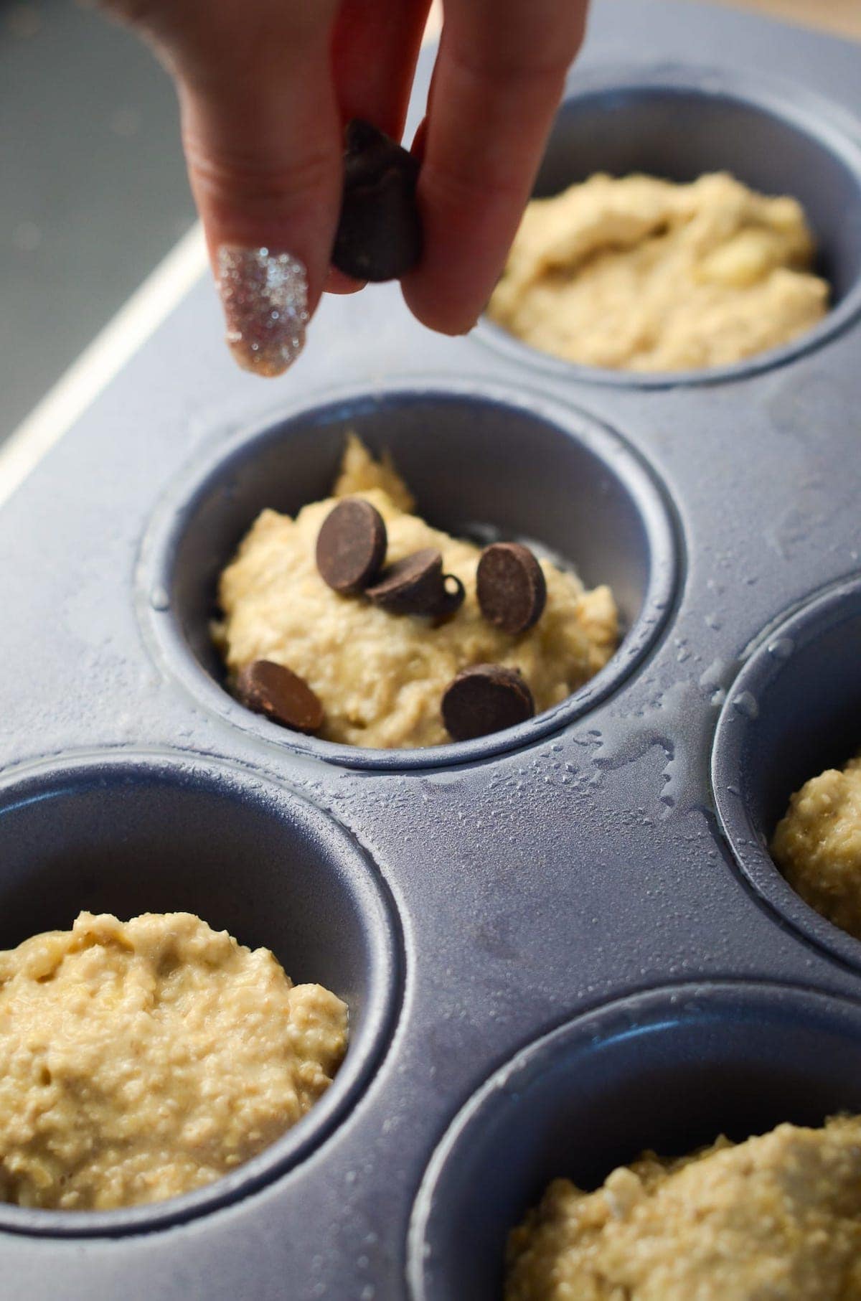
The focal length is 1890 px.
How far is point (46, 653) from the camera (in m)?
0.23
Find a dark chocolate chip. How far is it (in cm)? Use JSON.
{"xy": [377, 207], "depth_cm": 20.0}
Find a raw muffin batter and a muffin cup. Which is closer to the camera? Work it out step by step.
Raw muffin batter: at (384, 644), depth ≈ 23.5 cm
Muffin cup: at (454, 494), depth ≈ 27.1 cm
Depths: 23.5 < 27.1
Closer to the camera: raw muffin batter
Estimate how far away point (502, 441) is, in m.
0.26
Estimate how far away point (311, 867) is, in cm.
21.4
